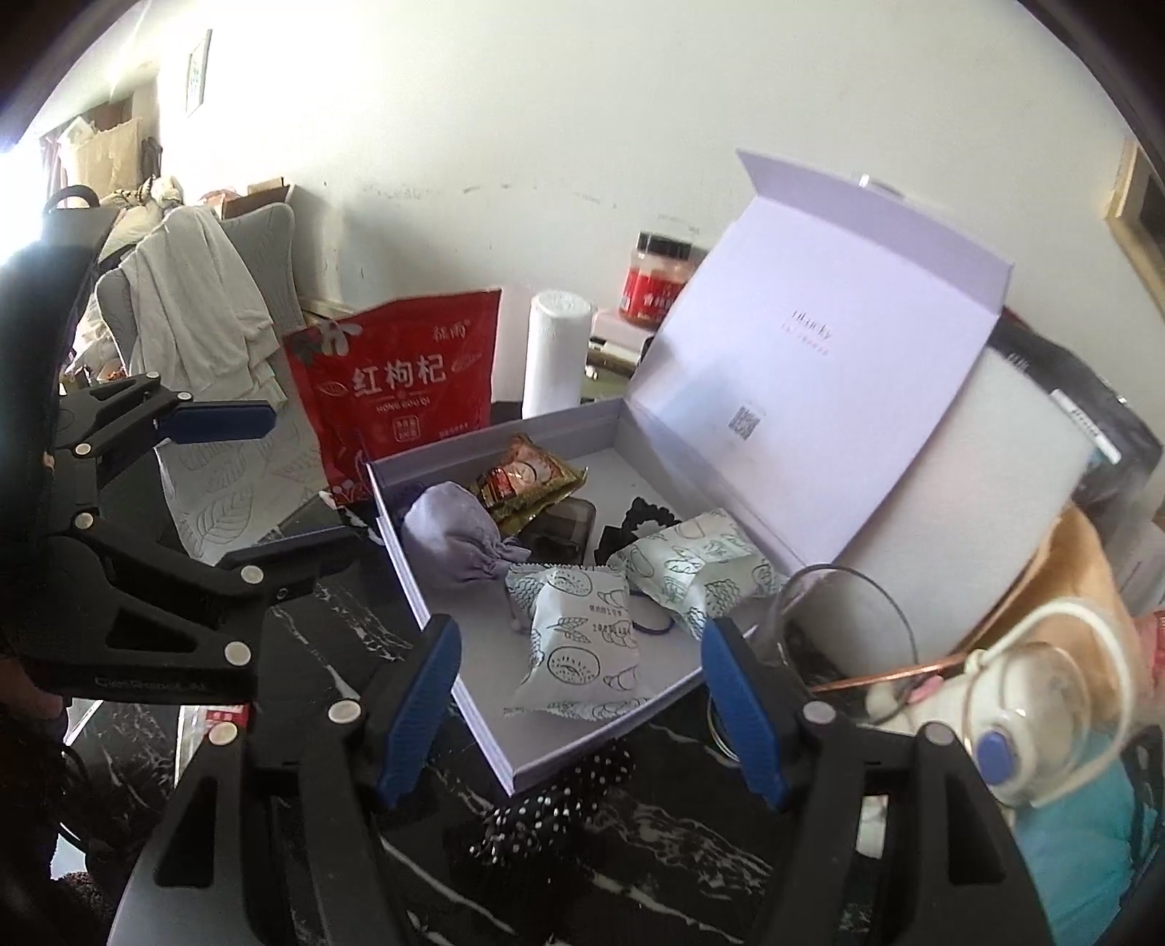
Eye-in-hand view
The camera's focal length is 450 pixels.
Operator: Which lies at a shorter distance from the camera: the polka-dot cloth at (554, 808) or the lavender drawstring pouch at (456, 539)?
Robot: Pretty sure it's the polka-dot cloth.
Operator: Could you tell me the width of the lavender drawstring pouch at (456, 539)? Use cm.
Robot: Just about 6.7 cm.
Operator: Distance of the open white box at (397, 539) from the lens? Use cm.
Robot: The open white box at (397, 539) sits about 24.5 cm away.
